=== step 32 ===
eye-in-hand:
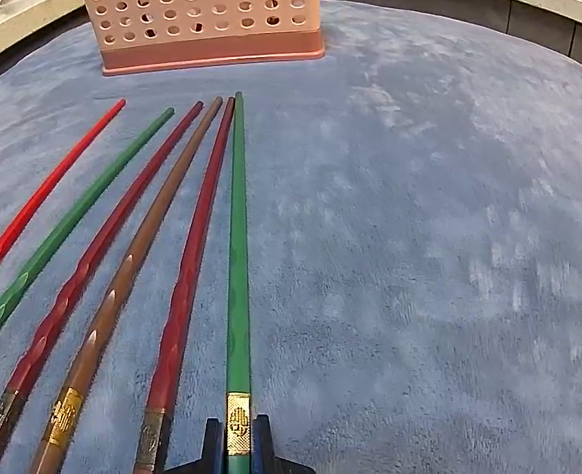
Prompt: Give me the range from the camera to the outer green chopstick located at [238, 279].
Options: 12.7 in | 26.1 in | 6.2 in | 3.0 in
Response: 6.2 in

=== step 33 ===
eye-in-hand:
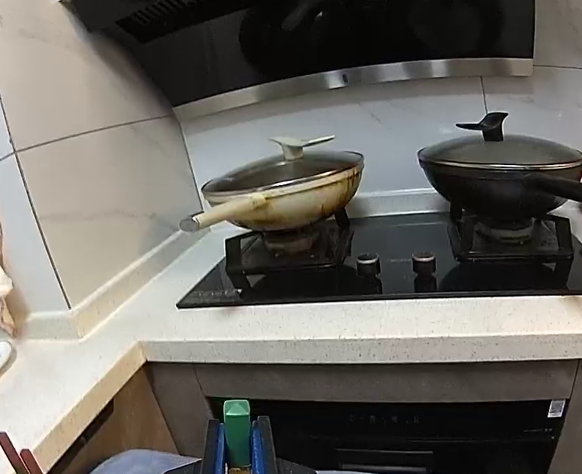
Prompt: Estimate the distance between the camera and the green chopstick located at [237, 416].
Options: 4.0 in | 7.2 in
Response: 4.0 in

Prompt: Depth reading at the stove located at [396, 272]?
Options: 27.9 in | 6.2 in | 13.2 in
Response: 27.9 in

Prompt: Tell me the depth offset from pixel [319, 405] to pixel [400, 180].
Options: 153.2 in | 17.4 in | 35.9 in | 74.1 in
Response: 17.4 in

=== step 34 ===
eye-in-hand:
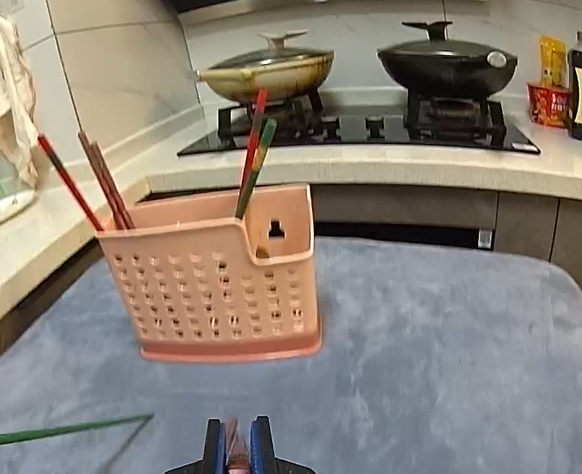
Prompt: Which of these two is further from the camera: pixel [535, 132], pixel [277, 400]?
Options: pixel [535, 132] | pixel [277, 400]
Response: pixel [535, 132]

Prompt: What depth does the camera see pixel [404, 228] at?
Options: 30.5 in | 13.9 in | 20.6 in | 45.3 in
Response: 30.5 in

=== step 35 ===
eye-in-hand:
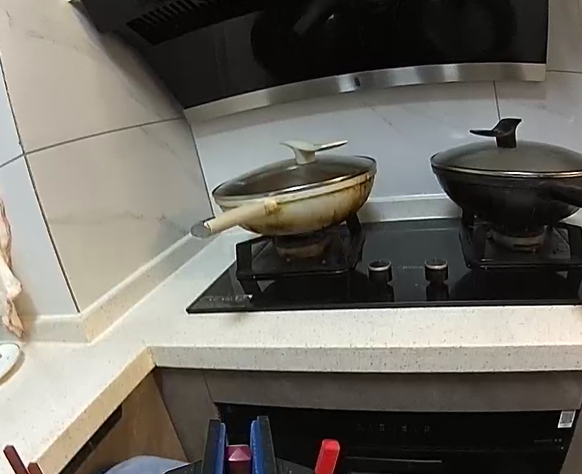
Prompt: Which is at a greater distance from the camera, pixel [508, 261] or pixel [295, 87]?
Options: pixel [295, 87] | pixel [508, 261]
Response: pixel [295, 87]

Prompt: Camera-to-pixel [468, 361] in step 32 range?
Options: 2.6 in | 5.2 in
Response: 5.2 in

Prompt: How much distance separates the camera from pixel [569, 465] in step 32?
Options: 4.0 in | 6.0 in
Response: 4.0 in

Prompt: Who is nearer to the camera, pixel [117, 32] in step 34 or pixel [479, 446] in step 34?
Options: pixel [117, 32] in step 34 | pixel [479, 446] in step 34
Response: pixel [479, 446] in step 34

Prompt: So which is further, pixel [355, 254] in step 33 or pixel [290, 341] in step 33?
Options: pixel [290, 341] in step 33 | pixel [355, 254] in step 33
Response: pixel [355, 254] in step 33

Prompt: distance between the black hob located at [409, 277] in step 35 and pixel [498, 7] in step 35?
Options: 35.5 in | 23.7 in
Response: 23.7 in

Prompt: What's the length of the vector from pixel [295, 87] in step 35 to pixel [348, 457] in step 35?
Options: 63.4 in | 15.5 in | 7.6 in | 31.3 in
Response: 31.3 in

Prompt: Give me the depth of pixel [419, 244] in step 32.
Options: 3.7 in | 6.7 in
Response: 6.7 in

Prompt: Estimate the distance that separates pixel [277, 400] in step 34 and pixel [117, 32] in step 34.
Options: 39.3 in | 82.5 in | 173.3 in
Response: 39.3 in

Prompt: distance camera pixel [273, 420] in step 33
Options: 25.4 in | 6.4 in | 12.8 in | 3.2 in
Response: 25.4 in

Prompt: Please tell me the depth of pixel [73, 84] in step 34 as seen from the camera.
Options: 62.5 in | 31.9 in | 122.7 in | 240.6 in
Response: 31.9 in

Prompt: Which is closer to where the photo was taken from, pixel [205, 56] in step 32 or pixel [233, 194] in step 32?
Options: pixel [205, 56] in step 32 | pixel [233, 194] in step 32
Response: pixel [233, 194] in step 32

